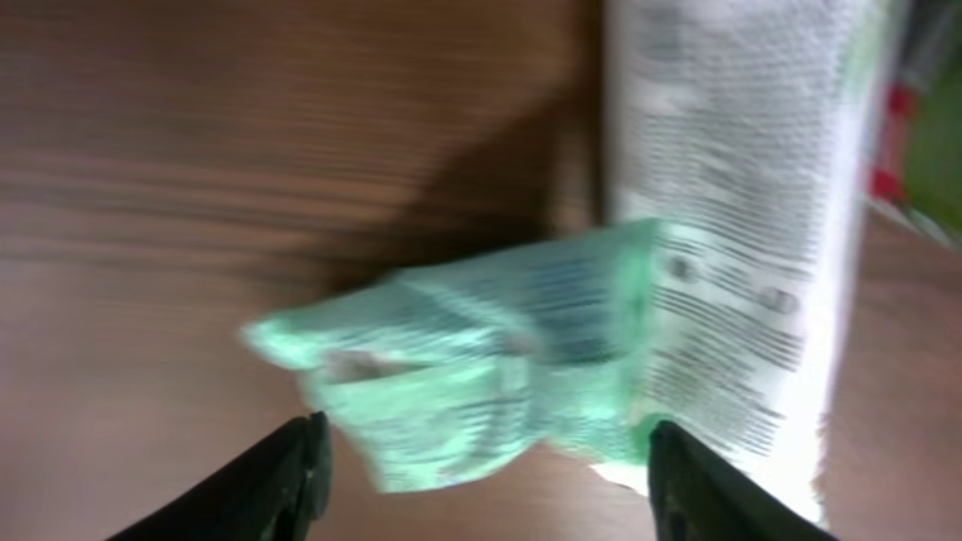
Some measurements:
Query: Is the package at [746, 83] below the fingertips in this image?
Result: No
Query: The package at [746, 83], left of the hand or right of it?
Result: Right
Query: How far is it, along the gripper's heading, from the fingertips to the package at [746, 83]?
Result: Approx. 0.025 m
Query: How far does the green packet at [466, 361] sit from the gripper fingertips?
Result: Approx. 0.041 m
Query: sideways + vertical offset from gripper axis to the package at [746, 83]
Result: Right 0.050 m, then up 0.065 m
